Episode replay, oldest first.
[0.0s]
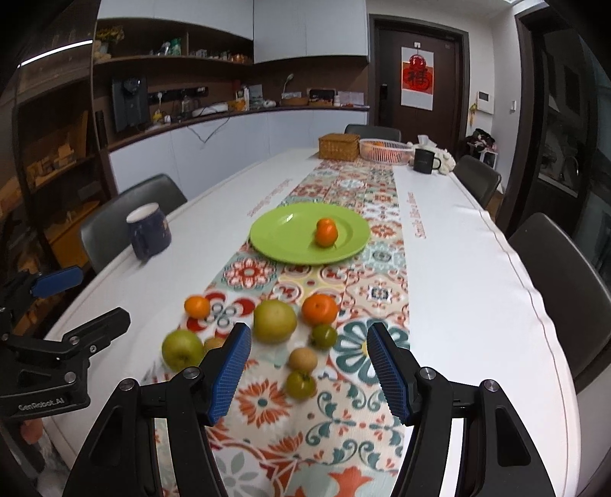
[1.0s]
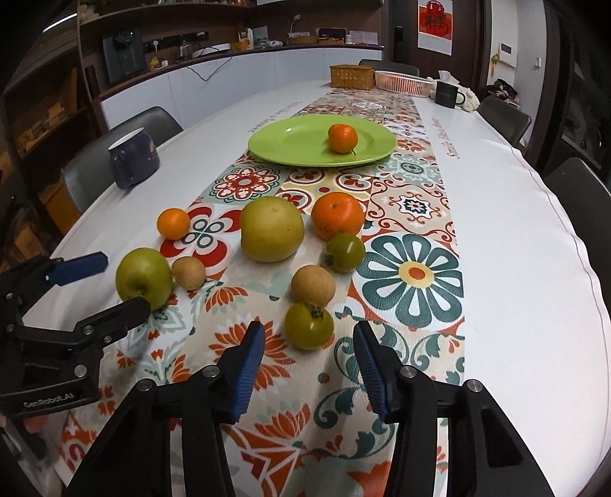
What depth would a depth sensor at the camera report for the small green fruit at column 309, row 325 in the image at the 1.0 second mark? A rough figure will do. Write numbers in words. Thirteen centimetres
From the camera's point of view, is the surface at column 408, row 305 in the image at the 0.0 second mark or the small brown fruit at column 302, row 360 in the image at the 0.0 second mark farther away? The surface at column 408, row 305 in the image at the 0.0 second mark
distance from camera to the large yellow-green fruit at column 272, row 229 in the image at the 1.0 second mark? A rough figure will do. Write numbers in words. Fifteen centimetres
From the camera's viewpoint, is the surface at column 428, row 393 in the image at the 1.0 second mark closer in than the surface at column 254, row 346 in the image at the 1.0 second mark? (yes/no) Yes
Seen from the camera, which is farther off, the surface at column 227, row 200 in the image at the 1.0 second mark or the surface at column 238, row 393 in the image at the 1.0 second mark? The surface at column 227, row 200 in the image at the 1.0 second mark
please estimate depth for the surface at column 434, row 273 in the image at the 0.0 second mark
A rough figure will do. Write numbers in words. Thirty-five centimetres
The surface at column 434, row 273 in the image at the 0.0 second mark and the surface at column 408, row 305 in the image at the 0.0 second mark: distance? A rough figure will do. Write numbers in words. Nine centimetres
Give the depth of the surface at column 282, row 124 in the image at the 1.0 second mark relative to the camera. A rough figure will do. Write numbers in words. Thirty-six centimetres
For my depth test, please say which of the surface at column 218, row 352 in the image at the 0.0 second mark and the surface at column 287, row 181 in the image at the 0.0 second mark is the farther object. The surface at column 287, row 181 in the image at the 0.0 second mark
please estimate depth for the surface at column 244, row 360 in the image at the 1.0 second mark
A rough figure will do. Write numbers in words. Eight centimetres
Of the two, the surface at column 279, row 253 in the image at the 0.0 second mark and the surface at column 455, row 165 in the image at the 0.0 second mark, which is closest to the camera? The surface at column 279, row 253 in the image at the 0.0 second mark
